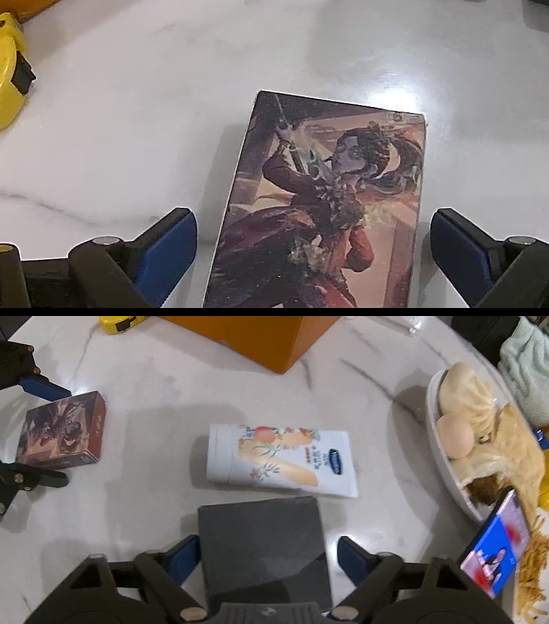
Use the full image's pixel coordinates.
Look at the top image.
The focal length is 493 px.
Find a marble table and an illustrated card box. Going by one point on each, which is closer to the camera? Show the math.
Marble table: at (184, 29), depth ≈ 20.6 cm
Illustrated card box: at (316, 226), depth ≈ 13.9 cm
Depths: 13.9 < 20.6
Closer to the camera: illustrated card box
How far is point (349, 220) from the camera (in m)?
0.140
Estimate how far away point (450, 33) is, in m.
0.205
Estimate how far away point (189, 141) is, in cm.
17.9
